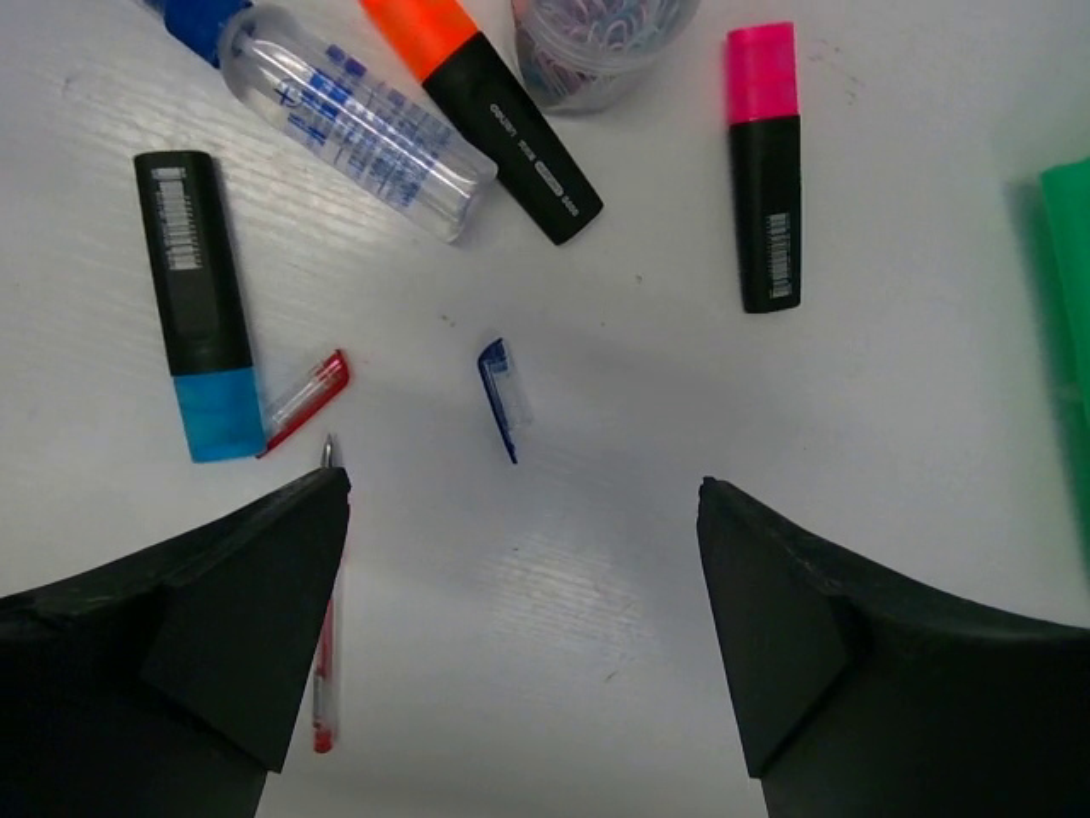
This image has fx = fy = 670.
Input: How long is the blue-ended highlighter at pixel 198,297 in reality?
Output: 10.2cm
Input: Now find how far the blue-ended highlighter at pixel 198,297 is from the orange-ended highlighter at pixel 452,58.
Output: 11.6cm
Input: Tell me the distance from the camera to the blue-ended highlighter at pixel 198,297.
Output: 22.2cm
